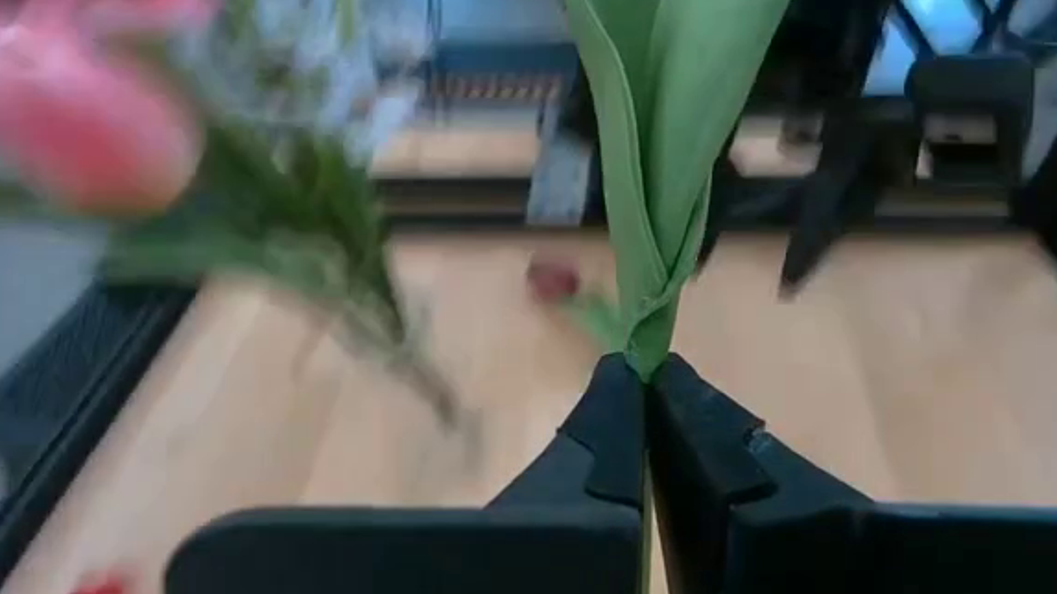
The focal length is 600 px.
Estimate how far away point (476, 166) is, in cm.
61.8
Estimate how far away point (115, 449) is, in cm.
41.2
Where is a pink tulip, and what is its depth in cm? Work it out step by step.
Pixel: (93, 131)
Edges: (32, 183), (121, 60)
Size in the image = √((121 − 32)² + (183 − 60)²) = 152 px
Real size ≈ 3.0 cm
Distance = focal length × real size / size in the image = 600 × 3.0 / 152 = 11.8 cm
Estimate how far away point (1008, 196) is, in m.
0.53
